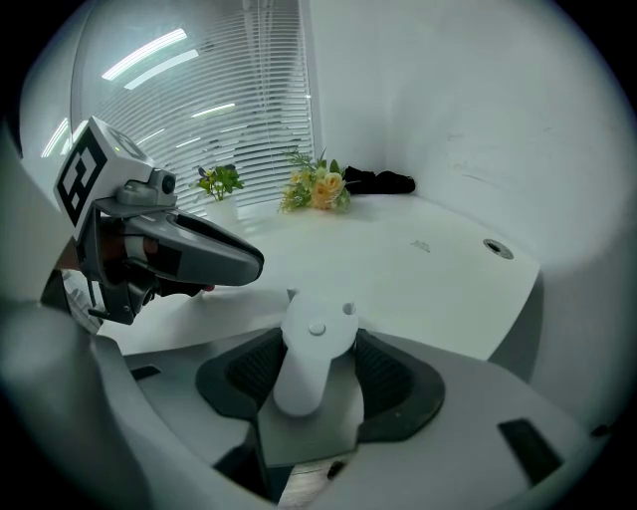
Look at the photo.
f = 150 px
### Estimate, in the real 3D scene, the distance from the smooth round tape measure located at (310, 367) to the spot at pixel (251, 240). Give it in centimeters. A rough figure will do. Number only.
24

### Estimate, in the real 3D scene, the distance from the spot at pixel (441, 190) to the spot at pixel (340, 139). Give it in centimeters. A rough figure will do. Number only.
38

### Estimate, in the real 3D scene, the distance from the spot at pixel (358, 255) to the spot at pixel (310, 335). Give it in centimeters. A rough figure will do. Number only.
13

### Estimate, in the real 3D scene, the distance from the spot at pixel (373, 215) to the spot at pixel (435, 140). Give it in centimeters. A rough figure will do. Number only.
34

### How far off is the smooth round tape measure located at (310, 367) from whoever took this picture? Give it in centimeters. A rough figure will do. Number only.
8

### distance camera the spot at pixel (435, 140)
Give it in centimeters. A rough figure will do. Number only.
32

